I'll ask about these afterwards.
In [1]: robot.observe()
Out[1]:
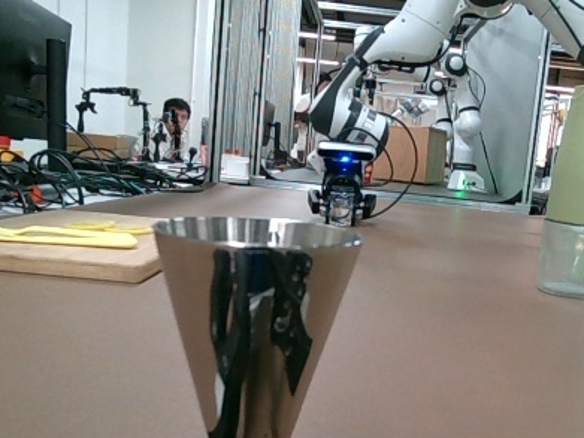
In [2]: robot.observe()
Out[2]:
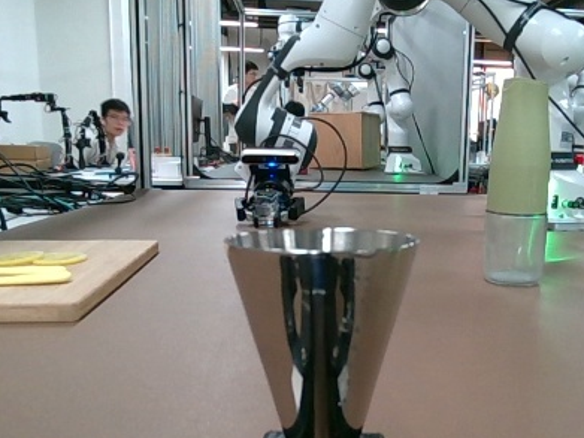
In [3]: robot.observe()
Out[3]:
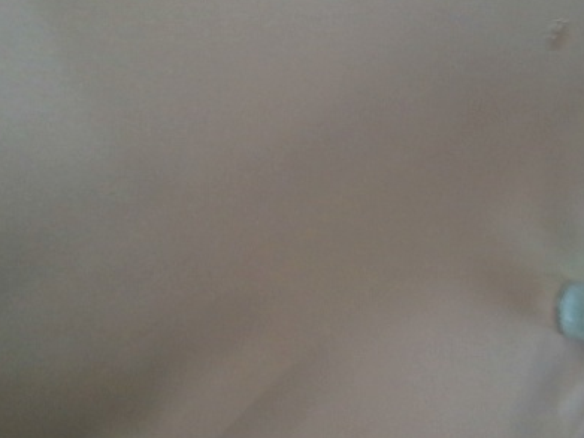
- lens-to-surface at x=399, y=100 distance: 49.3 centimeters
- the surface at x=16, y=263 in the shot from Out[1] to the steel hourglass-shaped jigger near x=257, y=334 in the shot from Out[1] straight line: 49.9 centimeters
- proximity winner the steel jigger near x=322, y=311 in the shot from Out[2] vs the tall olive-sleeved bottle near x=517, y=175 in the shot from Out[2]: the steel jigger
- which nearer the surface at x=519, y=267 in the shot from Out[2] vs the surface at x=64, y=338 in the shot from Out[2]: the surface at x=64, y=338 in the shot from Out[2]
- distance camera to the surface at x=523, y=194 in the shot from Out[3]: 62.5 centimeters
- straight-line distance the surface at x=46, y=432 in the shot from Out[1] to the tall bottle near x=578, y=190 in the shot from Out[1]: 55.8 centimeters
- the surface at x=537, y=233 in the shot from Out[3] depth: 64.8 centimeters
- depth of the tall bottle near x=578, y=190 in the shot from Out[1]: 60.6 centimeters
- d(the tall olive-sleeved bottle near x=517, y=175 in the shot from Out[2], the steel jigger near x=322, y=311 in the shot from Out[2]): 56.2 centimeters
